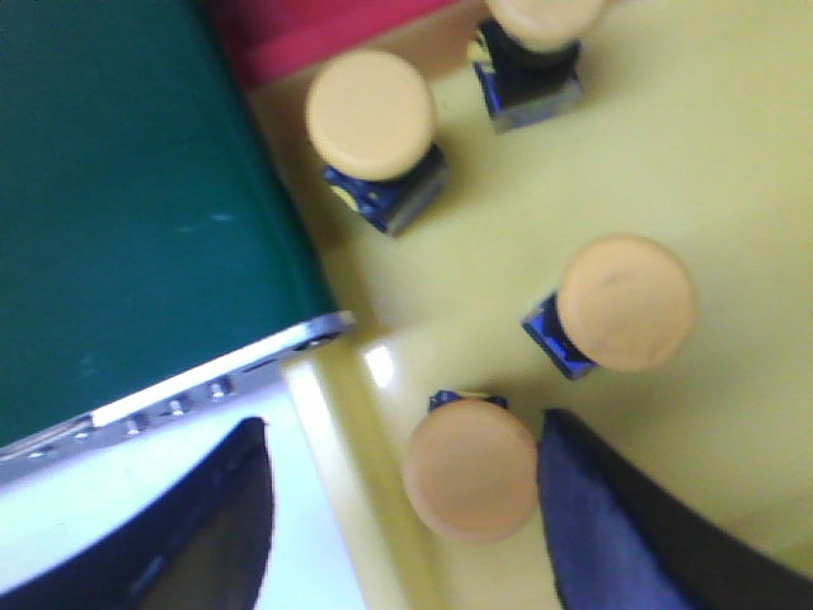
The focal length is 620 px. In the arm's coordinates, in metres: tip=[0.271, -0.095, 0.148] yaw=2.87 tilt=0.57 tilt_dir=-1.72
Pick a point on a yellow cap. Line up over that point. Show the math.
Yellow cap: at (470, 464)
Spot straight below the gripper: (434, 448)
Error right in the image ≈ 0.009 m
Error up in the image ≈ -0.004 m
Image right, in the arm's axes = (cos(yaw), sin(yaw)) = (cos(2.87), sin(2.87)) = (-0.963, 0.268)
Image up, in the arm's axes = (-sin(yaw), cos(yaw)) = (-0.268, -0.963)
Move = error right × image right + error up × image up = 0.009 × (-0.963, 0.268) + (-0.004) × (-0.268, -0.963) = (-0.008, 0.006) m
Goal = tip + move = (0.271, -0.095) + (-0.008, 0.006) = (0.263, -0.089) m
Length of the move = √((-0.008)² + 0.006²) = 0.010 m
Lined up already (within 0.02 m)? 0.010 < 0.02, so yes
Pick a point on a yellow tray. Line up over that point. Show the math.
Yellow tray: at (684, 149)
Spot straight below the gripper: (434, 448)
Error right in the image ≈ 0.102 m
Error up in the image ≈ 0.115 m
Image right, in the arm's axes = (cos(yaw), sin(yaw)) = (cos(2.87), sin(2.87)) = (-0.963, 0.268)
Image up, in the arm's axes = (-sin(yaw), cos(yaw)) = (-0.268, -0.963)
Move = error right × image right + error up × image up = 0.102 × (-0.963, 0.268) + 0.115 × (-0.268, -0.963) = (-0.129, -0.083) m
Goal = tip + move = (0.271, -0.095) + (-0.129, -0.083) = (0.142, -0.178) m
Length of the move = √((-0.129)² + (-0.083)²) = 0.153 m
Lined up already (within 0.02 m)? 0.153 ≥ 0.02, so no
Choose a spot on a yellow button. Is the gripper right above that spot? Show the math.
Yellow button: at (369, 104)
Spot straight below the gripper: (434, 448)
Error right in the image ≈ -0.016 m
Error up in the image ≈ 0.099 m
Image right, in the arm's axes = (cos(yaw), sin(yaw)) = (cos(2.87), sin(2.87)) = (-0.963, 0.268)
Image up, in the arm's axes = (-sin(yaw), cos(yaw)) = (-0.268, -0.963)
Move = error right × image right + error up × image up = -0.016 × (-0.963, 0.268) + 0.099 × (-0.268, -0.963) = (-0.011, -0.100) m
Goal = tip + move = (0.271, -0.095) + (-0.011, -0.100) = (0.260, -0.195) m
Length of the move = √((-0.011)² + (-0.100)²) = 0.101 m
Lined up (within 0.02 m)? 0.101 ≥ 0.02, so no
